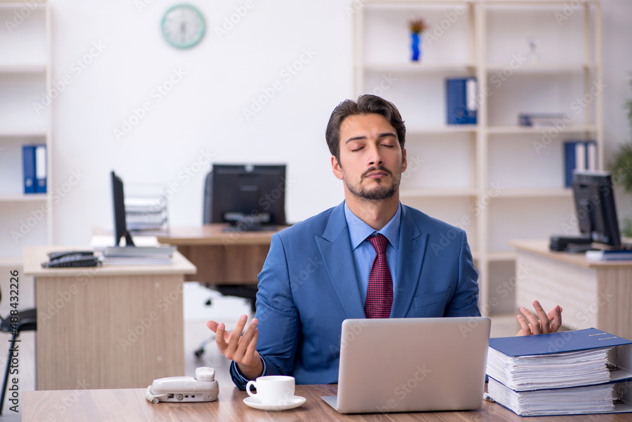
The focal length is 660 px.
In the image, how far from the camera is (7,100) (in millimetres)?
4945

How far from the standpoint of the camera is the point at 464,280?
1.69 meters

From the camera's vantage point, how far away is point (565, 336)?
1.40 meters

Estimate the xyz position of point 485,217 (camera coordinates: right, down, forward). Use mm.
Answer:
(1341, 52, 5180)

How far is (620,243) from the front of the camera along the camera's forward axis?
3486mm

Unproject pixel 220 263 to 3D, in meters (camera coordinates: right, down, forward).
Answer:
(-0.60, 0.33, 4.10)

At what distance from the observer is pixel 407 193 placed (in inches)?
201

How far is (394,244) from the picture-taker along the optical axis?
1686 millimetres

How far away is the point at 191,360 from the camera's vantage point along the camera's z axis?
13.6ft

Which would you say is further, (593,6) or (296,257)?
(593,6)

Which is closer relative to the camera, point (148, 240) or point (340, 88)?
point (148, 240)

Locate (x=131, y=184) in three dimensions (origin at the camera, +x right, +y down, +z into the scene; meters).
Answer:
(-1.45, -0.21, 5.12)

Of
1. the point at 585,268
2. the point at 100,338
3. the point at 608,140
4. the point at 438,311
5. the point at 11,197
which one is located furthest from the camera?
the point at 608,140

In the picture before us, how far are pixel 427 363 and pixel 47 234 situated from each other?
14.6ft

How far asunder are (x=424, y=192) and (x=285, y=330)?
3.65 meters

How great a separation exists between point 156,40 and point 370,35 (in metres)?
1.71

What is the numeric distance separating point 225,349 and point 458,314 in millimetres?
636

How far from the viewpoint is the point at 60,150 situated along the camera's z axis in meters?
5.04

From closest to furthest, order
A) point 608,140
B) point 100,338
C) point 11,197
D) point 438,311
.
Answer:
1. point 438,311
2. point 100,338
3. point 11,197
4. point 608,140

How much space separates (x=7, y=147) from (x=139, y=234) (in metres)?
1.64

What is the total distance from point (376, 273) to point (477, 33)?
13.1 feet

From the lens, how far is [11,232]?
5004 mm

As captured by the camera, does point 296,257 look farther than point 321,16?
No
